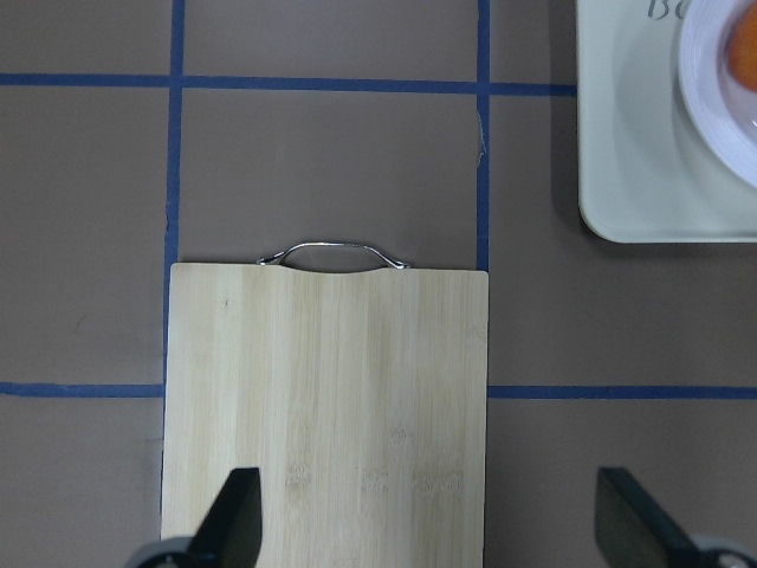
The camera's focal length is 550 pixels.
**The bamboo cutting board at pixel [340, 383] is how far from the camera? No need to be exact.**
16 inches

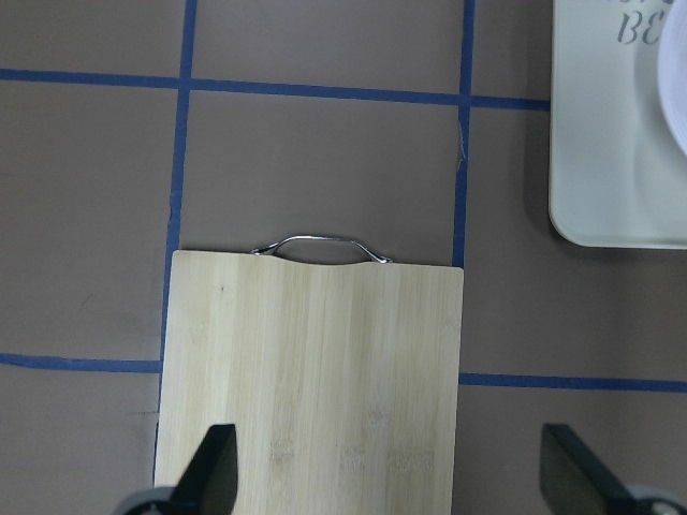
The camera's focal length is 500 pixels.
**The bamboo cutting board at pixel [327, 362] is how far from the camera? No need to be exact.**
16 inches

